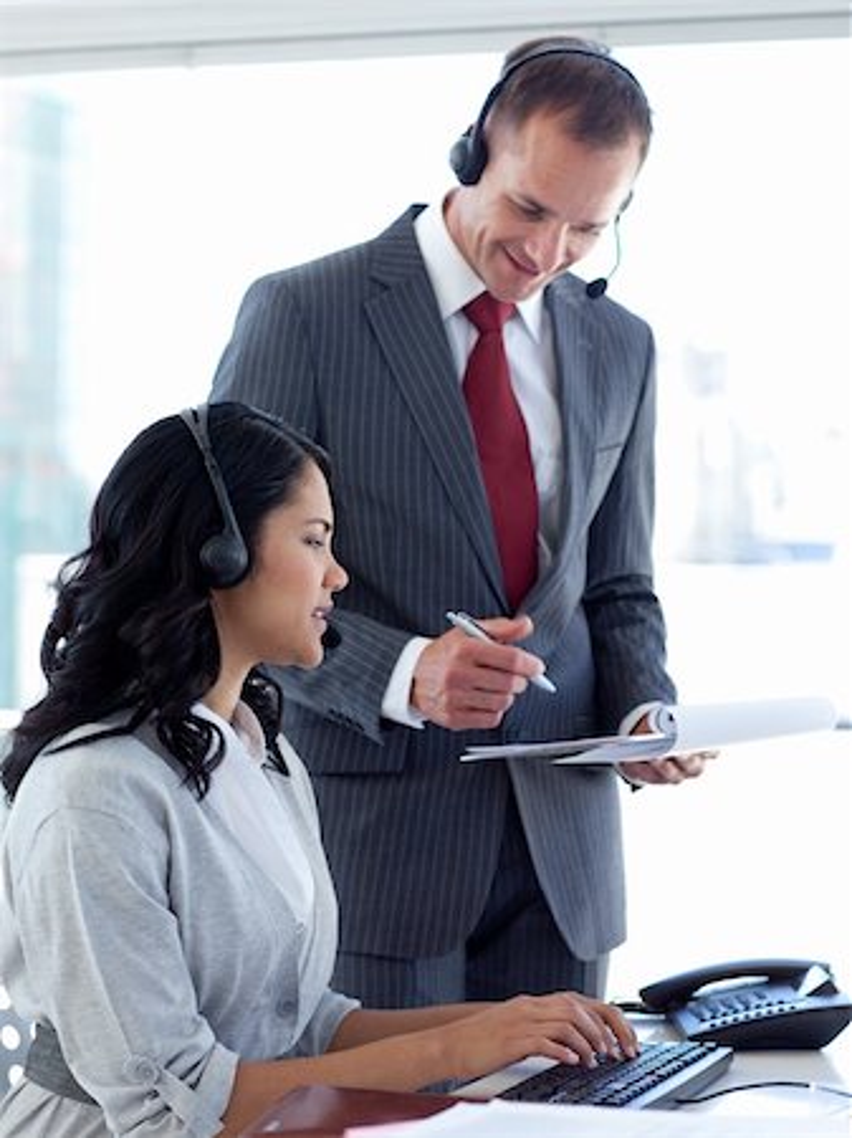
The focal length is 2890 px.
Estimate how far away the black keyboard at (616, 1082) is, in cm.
272.3
